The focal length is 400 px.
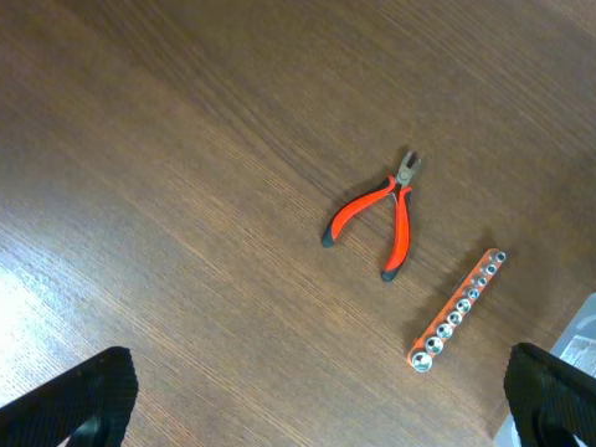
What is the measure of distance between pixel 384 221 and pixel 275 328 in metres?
0.130

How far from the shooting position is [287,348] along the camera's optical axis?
33.9 centimetres

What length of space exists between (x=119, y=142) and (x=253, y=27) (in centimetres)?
15.6

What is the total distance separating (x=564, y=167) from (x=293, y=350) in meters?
0.288

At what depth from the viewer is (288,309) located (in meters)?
0.341

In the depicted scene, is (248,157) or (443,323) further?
(248,157)

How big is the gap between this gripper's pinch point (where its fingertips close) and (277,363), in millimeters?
258

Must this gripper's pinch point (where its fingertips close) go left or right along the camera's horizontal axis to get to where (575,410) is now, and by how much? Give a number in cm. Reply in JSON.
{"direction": "right", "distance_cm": 4.4}

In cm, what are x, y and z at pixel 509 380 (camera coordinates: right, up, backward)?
(5.0, -3.7, -9.2)

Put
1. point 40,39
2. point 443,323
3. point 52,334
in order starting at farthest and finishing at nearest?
point 40,39 → point 52,334 → point 443,323

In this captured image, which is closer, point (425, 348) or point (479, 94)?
point (425, 348)

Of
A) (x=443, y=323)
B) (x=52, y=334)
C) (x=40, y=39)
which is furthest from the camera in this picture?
(x=40, y=39)

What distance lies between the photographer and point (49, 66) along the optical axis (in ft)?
1.211

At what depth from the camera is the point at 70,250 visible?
0.353m

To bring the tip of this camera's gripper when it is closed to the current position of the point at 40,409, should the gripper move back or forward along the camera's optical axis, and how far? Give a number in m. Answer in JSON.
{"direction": "back", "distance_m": 0.027}

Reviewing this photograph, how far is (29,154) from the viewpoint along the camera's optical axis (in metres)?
0.362

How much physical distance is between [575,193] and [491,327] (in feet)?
0.465

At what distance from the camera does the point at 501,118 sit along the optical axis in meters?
0.349

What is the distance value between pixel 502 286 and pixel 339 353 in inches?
5.95

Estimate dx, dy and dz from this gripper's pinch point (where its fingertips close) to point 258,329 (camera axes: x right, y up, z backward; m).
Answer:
(-0.038, -0.055, -0.246)

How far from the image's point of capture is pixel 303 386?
335 mm

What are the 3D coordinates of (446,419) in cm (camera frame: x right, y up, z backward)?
(12.5, -16.4, -32.8)

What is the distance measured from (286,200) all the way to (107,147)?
0.162 metres

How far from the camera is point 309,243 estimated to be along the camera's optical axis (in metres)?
0.345

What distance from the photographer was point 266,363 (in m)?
0.338

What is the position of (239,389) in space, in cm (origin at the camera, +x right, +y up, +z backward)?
(-4.8, -13.8, -33.8)
